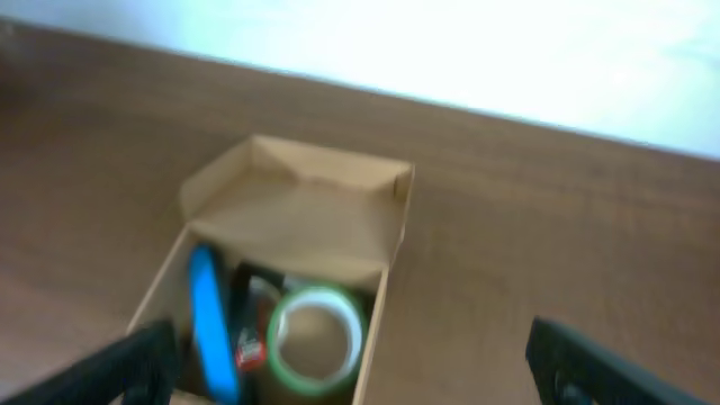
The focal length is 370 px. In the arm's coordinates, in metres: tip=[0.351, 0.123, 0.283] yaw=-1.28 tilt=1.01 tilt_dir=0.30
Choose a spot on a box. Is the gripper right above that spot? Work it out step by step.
Box: pixel (305, 208)
Going straight down, the gripper lands: below the image
Offset right in the image ≈ -0.059 m
Offset up in the image ≈ 0.175 m
Image right, in the arm's axes = (cos(yaw), sin(yaw)) = (cos(-1.28), sin(-1.28)) = (0.287, -0.958)
Image up, in the arm's axes = (-sin(yaw), cos(yaw)) = (0.958, 0.287)
Move = offset right × image right + offset up × image up = -0.059 × (0.287, -0.958) + 0.175 × (0.958, 0.287) = (0.151, 0.107) m
Target = tip + move = (0.351, 0.123) + (0.151, 0.107) = (0.502, 0.230) m
Distance to move = √(0.151² + 0.107²) = 0.185 m
Lined up (within 0.02 m)? 0.185 ≥ 0.02, so no
